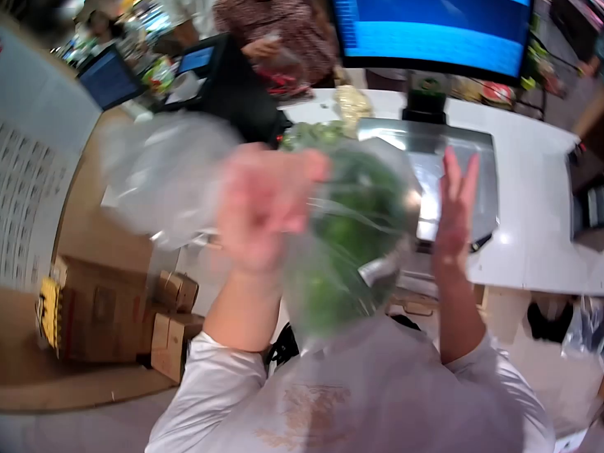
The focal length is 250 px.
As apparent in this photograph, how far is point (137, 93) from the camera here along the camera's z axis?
0.68 meters

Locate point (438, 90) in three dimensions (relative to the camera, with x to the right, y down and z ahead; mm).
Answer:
(326, -327, 481)

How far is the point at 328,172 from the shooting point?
0.585 ft

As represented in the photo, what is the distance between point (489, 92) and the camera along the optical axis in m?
0.86

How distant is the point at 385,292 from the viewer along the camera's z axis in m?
0.26

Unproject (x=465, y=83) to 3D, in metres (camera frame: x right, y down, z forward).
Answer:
(0.839, -0.734, 0.953)

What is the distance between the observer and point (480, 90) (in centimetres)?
90.3

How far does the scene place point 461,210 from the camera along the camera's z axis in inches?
9.41

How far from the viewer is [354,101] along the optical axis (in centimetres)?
64.9

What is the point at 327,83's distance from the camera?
3.614 feet

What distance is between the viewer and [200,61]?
0.47m
